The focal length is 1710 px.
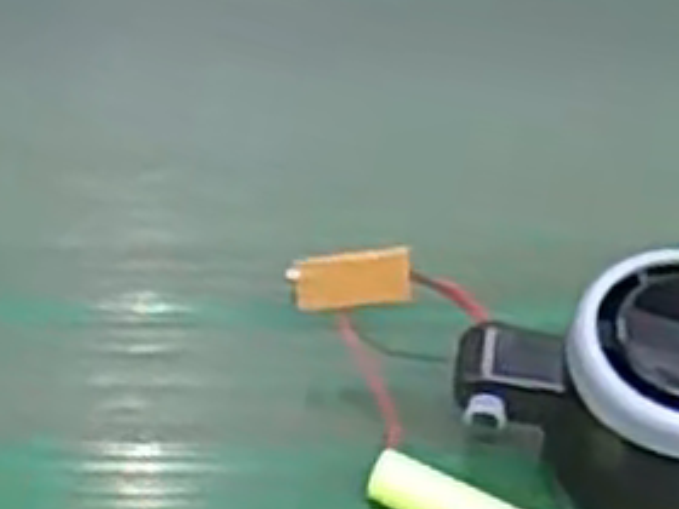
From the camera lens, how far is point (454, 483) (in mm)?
447

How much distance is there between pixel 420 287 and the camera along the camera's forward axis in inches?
18.41

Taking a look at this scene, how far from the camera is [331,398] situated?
48.0 centimetres

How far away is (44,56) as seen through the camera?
0.568 meters

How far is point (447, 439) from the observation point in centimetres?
47.1

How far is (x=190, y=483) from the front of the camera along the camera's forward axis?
0.464 m

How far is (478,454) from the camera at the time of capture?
1.530 feet

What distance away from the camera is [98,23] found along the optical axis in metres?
0.576

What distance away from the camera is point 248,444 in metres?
0.472
